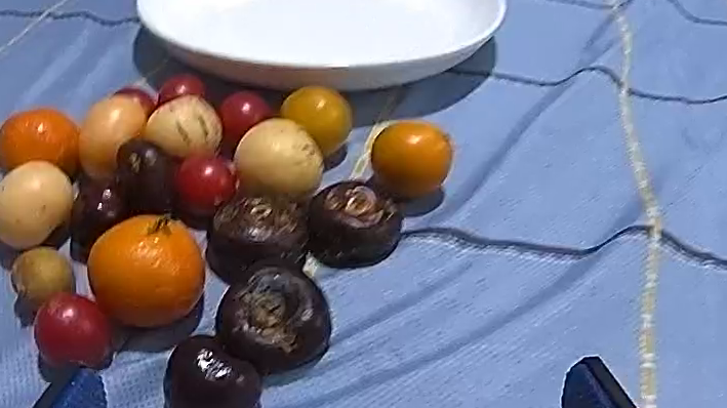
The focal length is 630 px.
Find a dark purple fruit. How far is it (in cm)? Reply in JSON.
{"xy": [213, 384], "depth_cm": 19.9}
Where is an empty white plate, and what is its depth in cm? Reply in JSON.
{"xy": [323, 9], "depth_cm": 46.8}
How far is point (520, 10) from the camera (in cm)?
49.7
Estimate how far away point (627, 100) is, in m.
0.39
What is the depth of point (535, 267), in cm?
27.1
